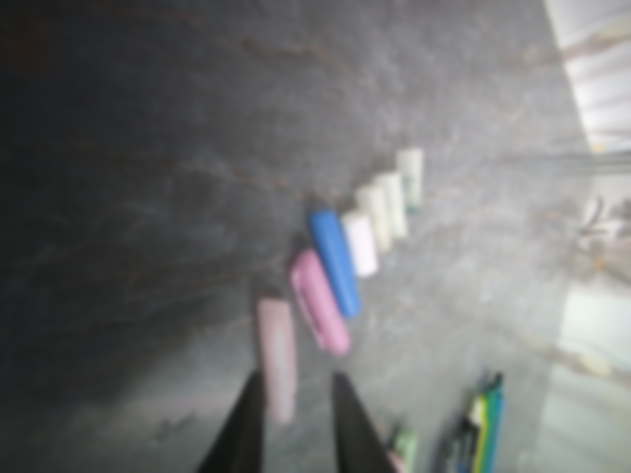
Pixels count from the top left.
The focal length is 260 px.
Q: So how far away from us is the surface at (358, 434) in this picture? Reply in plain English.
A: 0.071 m or so.
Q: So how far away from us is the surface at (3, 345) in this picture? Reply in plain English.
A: About 0.071 m.
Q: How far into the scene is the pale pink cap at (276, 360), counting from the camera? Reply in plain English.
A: The camera is 0.118 m from the pale pink cap at (276, 360).
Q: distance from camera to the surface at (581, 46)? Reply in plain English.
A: It's roughly 0.391 m from the lens.
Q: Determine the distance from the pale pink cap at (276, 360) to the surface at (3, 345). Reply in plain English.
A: My estimate is 0.089 m.
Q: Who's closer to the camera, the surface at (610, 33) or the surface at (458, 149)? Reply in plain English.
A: Pretty sure it's the surface at (458, 149).
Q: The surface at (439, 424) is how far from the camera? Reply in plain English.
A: 0.265 m from the camera.
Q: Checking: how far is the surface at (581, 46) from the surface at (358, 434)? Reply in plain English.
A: Around 0.567 m, point to point.
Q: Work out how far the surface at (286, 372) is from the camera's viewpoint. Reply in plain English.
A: That's 0.121 m.
